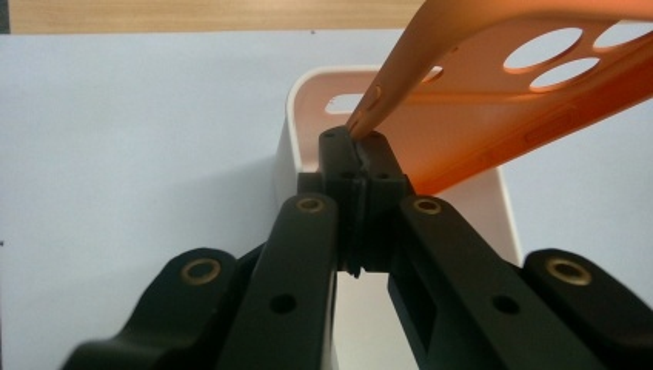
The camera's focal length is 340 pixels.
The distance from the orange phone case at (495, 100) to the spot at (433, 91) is 2.9 centimeters.
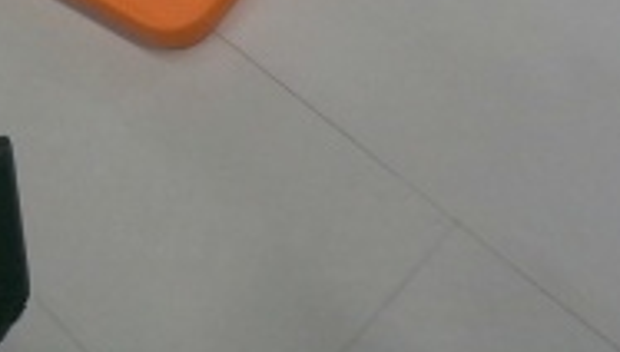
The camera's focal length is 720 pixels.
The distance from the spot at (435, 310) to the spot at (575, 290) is 3.7 centimeters.
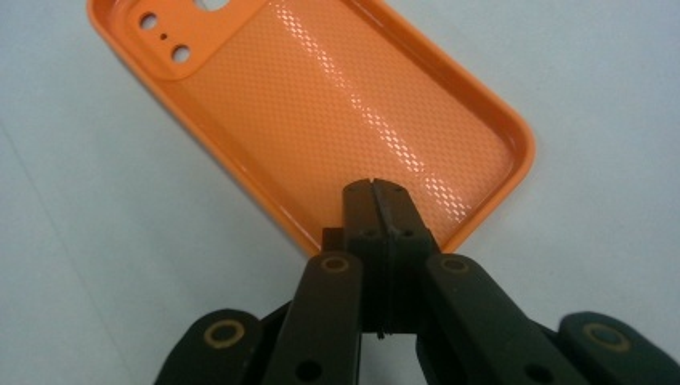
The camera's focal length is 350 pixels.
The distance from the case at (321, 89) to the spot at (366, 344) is 8.6 centimeters.
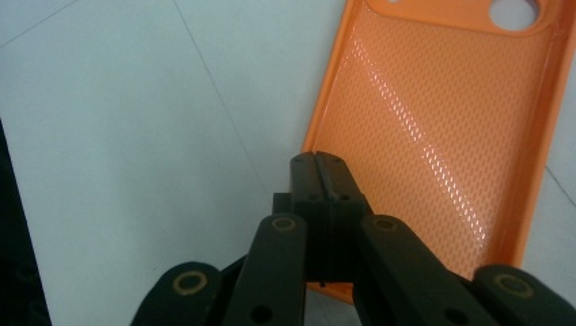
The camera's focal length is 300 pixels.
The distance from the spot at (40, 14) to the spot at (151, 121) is 9.3 centimeters.
